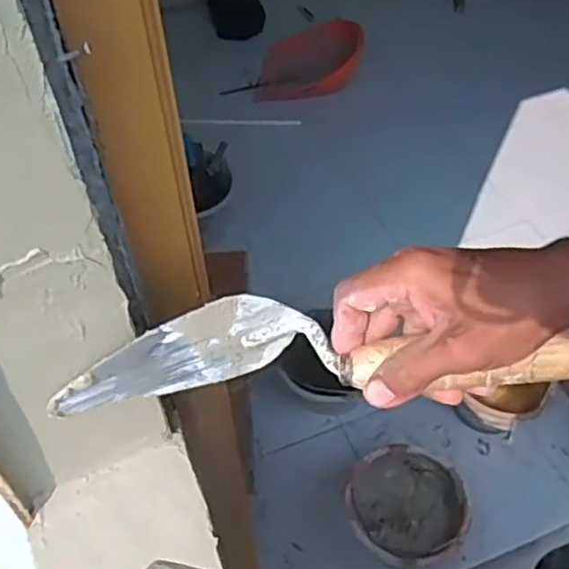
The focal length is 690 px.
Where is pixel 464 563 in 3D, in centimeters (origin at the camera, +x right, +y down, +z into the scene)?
(37.4, 58.0, 145.1)

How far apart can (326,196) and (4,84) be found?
2085 millimetres

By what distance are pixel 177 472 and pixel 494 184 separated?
188.8 centimetres

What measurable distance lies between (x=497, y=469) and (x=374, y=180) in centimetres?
117.2

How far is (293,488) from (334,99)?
1501 mm

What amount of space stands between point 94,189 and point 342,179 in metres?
2.047

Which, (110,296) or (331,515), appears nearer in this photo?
(110,296)

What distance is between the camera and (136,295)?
47.0cm

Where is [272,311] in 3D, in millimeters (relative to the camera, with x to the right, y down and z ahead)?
(-7, 16, 421)

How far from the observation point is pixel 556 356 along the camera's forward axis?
0.387 m

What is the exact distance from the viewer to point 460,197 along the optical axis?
241.6 cm

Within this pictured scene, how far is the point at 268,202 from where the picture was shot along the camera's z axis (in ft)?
7.198

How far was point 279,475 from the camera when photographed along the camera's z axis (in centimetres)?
154.0

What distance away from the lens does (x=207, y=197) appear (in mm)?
2048

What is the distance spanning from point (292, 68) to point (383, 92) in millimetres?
355

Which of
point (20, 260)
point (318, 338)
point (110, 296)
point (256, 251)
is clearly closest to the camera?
point (20, 260)

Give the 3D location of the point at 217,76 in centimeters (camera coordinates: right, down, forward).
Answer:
(-26.0, -80.7, 265.6)

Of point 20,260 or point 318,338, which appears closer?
point 20,260

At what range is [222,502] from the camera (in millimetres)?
1486

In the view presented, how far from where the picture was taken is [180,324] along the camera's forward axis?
15.83 inches

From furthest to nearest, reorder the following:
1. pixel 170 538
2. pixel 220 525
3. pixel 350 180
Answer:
pixel 350 180 > pixel 220 525 > pixel 170 538

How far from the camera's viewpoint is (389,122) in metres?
2.540

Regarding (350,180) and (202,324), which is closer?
(202,324)
